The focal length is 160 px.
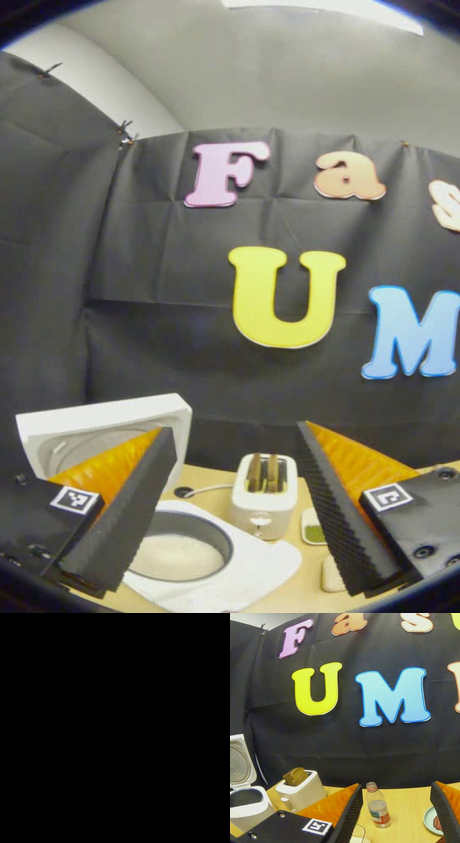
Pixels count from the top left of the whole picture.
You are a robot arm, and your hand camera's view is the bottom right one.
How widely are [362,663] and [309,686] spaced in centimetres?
32.7

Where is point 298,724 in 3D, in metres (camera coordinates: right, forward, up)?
(-0.280, 0.881, 0.017)

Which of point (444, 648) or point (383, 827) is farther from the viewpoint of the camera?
point (444, 648)

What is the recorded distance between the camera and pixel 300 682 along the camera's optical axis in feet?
2.797

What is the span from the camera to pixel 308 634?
0.827 meters

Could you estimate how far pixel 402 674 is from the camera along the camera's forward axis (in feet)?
2.179

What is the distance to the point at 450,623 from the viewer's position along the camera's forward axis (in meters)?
0.534

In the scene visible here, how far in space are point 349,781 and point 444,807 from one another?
0.782 metres

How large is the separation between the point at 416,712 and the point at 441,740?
195 millimetres

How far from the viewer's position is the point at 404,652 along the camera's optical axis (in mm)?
650

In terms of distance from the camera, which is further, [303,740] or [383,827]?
[303,740]

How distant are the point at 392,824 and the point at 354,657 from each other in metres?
0.877

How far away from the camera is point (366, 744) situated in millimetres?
757

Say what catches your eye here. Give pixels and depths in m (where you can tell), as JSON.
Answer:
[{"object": "bottle", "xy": [378, 811], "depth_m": 0.394}, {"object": "white rice cooker", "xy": [245, 806]}, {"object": "wooden counter", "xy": [403, 832], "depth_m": 0.366}]

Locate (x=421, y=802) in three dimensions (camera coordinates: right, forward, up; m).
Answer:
(0.280, 0.496, -0.350)

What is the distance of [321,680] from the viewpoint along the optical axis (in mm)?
809

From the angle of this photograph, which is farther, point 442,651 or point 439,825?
point 442,651

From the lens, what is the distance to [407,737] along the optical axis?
2.236 ft
